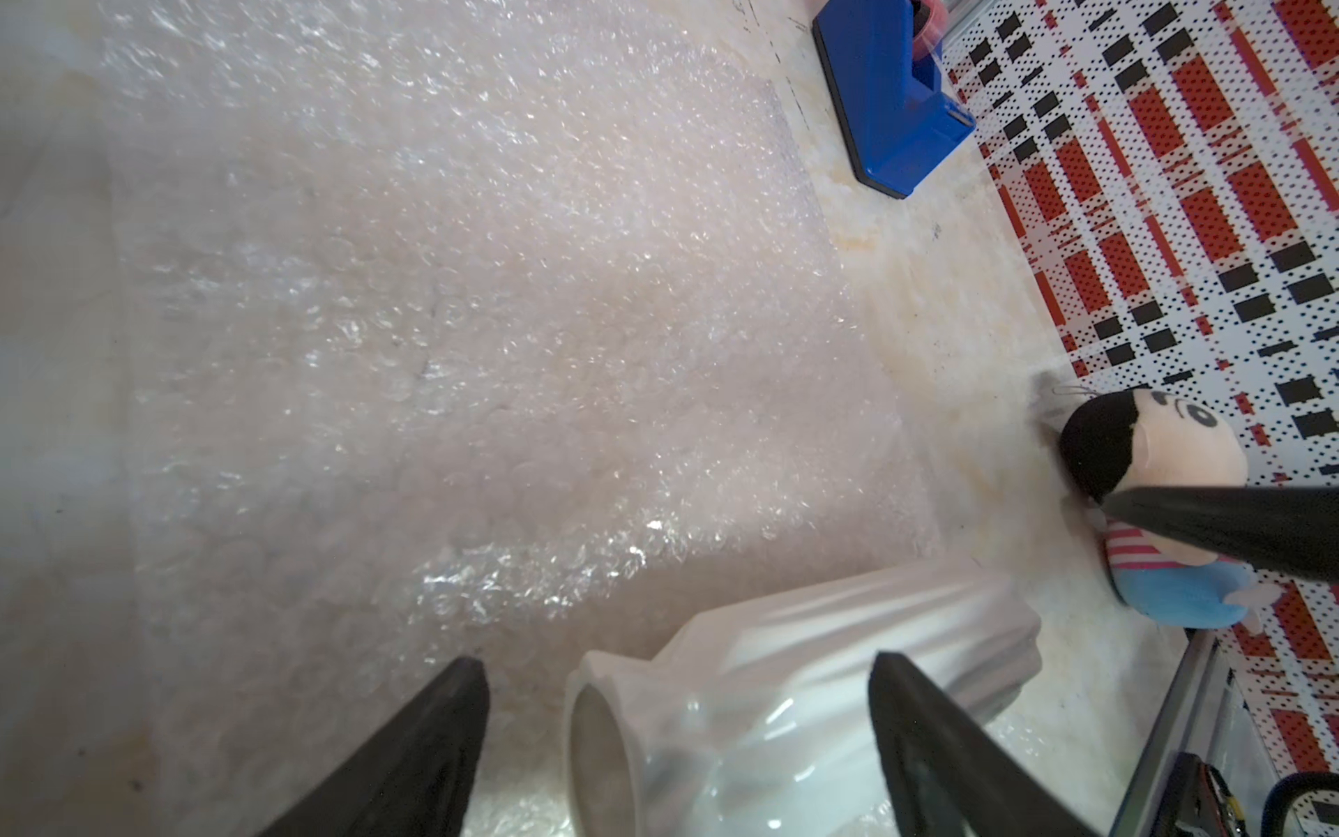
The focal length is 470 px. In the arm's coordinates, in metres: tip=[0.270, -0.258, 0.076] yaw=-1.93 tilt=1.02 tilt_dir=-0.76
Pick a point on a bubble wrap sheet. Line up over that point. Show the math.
Bubble wrap sheet: pixel (513, 411)
Going straight down, the gripper lands at: (565, 667)
Offset right in the picture ≈ -0.026 m
Offset up in the picture ≈ 0.072 m
Picture right, in the arm's axes = (cos(yaw), sin(yaw)) = (cos(-1.93), sin(-1.93)) = (-0.352, -0.936)
Picture up, in the arm's axes = (-sin(yaw), cos(yaw)) = (0.936, -0.352)
Move = offset right × picture right + offset up × picture up = -0.026 × (-0.352, -0.936) + 0.072 × (0.936, -0.352) = (0.077, -0.001) m
New position = tip + move = (0.270, -0.258) + (0.077, -0.001) = (0.347, -0.259) m
Length of the move = √(0.077² + (-0.001)²) = 0.077 m
Lined up already (within 0.02 m)? 0.077 ≥ 0.02, so no
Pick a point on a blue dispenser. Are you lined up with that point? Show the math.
Blue dispenser: pixel (904, 123)
Going straight down, the gripper lands at: (565, 667)
Offset right in the picture ≈ 0.192 m
Offset up in the picture ≈ 0.311 m
Picture right, in the arm's axes = (cos(yaw), sin(yaw)) = (cos(-1.93), sin(-1.93)) = (-0.352, -0.936)
Picture up, in the arm's axes = (-sin(yaw), cos(yaw)) = (0.936, -0.352)
Move = offset right × picture right + offset up × picture up = 0.192 × (-0.352, -0.936) + 0.311 × (0.936, -0.352) = (0.224, -0.289) m
New position = tip + move = (0.270, -0.258) + (0.224, -0.289) = (0.494, -0.547) m
Length of the move = √(0.224² + (-0.289)²) = 0.366 m
Lined up (within 0.02 m)? 0.366 ≥ 0.02, so no
